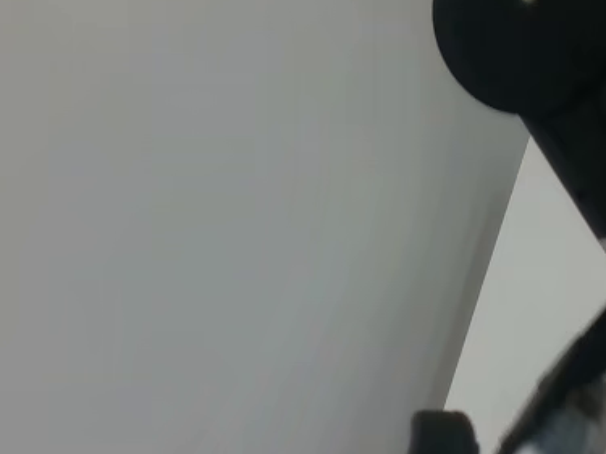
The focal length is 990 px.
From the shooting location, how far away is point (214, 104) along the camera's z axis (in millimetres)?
772

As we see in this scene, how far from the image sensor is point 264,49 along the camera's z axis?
2.694ft

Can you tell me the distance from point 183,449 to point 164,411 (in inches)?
1.27

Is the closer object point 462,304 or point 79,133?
point 79,133

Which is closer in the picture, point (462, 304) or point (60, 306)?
point (60, 306)

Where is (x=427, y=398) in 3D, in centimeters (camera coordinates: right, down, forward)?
(11.2, 15.5, 88.5)

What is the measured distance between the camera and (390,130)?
918 millimetres

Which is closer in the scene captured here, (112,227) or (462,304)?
(112,227)

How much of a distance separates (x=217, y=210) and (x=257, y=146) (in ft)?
0.235

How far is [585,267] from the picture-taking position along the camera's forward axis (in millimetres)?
785

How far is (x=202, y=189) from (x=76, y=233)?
0.114 meters

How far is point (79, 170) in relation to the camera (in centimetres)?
68.0

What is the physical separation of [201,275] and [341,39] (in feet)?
0.912

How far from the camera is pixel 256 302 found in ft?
2.523

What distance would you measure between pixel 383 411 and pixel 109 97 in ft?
1.150

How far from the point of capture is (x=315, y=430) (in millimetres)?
790

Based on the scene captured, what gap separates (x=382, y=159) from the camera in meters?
0.904

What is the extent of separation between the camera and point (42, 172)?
0.660 metres

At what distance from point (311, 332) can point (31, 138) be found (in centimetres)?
27.3

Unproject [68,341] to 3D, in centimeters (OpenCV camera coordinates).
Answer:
(-15.1, 7.5, 65.4)

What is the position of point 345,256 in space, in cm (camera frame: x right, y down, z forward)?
(3.6, 2.5, 84.8)
